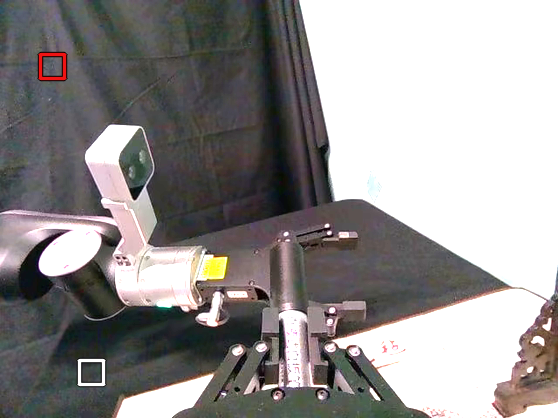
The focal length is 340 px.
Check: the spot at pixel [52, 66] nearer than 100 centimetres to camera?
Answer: yep
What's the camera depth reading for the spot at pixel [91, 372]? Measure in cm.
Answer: The camera is 42.3 centimetres from the spot at pixel [91, 372].
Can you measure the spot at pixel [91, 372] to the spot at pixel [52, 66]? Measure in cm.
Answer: I'd say 64.6 centimetres.
